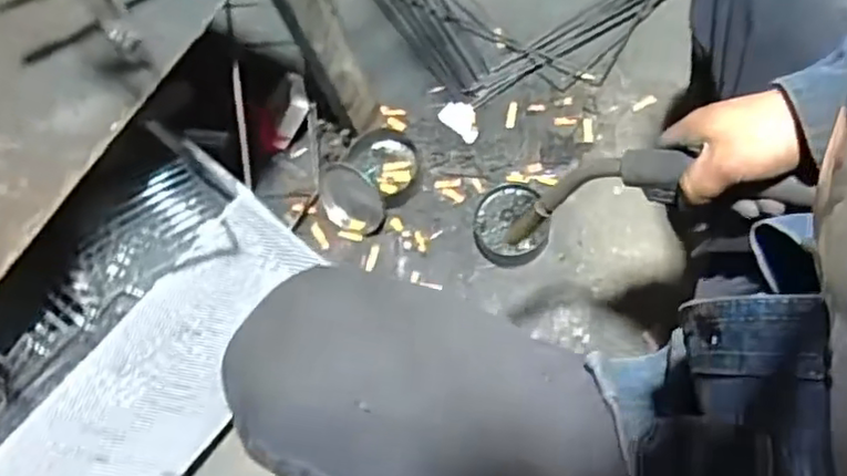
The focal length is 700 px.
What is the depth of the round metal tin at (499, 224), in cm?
89.1
